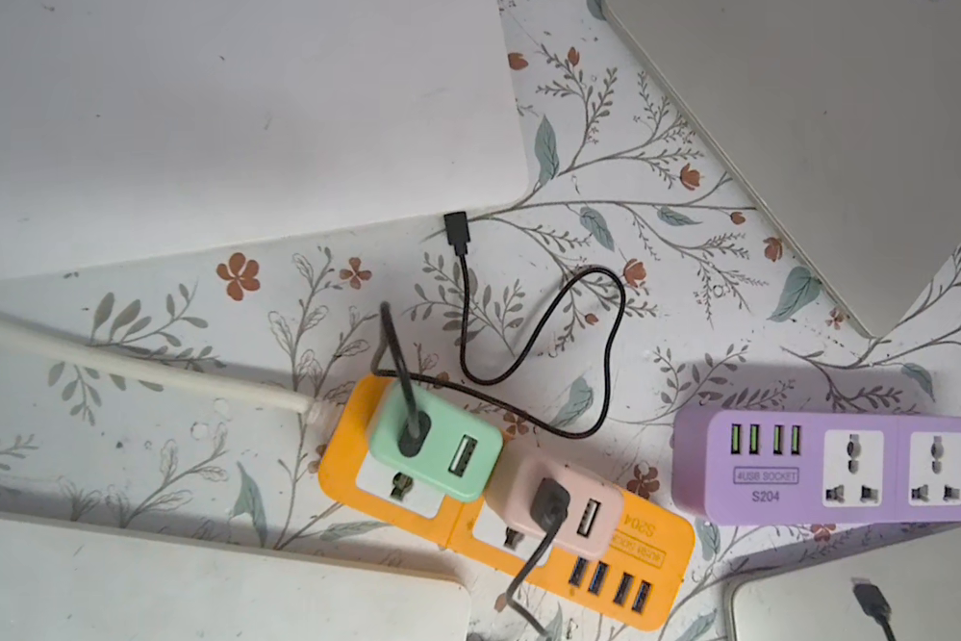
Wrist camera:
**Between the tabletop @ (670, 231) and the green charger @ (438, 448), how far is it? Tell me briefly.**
Straight-line distance, the green charger @ (438, 448) to the tabletop: 15.7 centimetres.

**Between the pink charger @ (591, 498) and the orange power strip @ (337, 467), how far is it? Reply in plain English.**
Straight-line distance, the orange power strip to the pink charger @ (591, 498): 9.5 centimetres.

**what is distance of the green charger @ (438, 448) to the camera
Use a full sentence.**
Measured from the camera, the green charger @ (438, 448) is 20.7 centimetres away.

